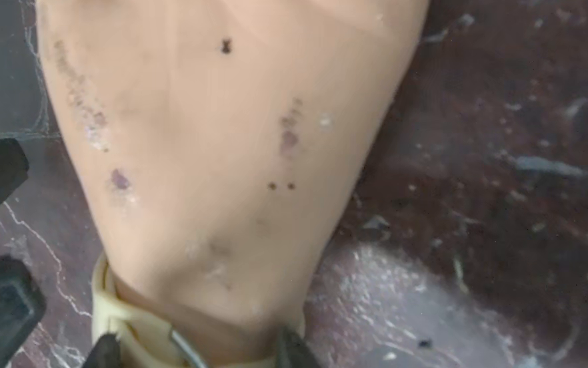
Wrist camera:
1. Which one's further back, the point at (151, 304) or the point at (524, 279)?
The point at (524, 279).
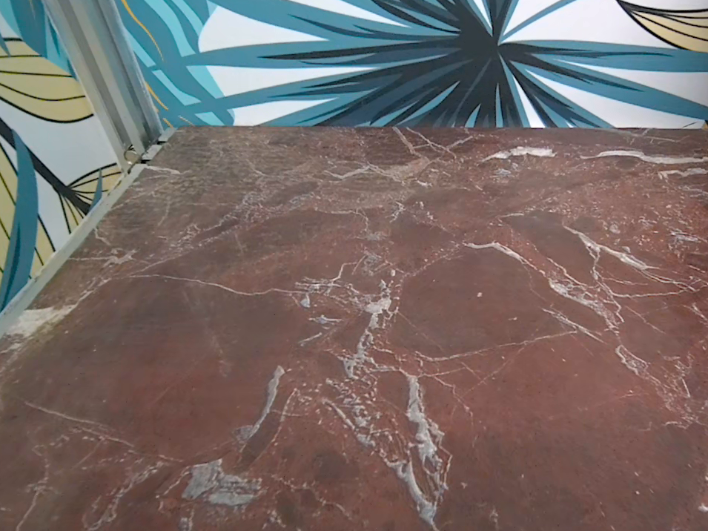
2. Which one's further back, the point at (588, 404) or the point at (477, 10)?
The point at (477, 10).
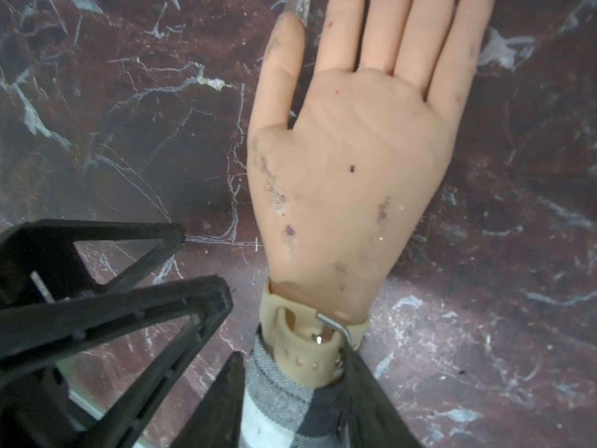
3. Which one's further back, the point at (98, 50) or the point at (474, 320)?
The point at (98, 50).
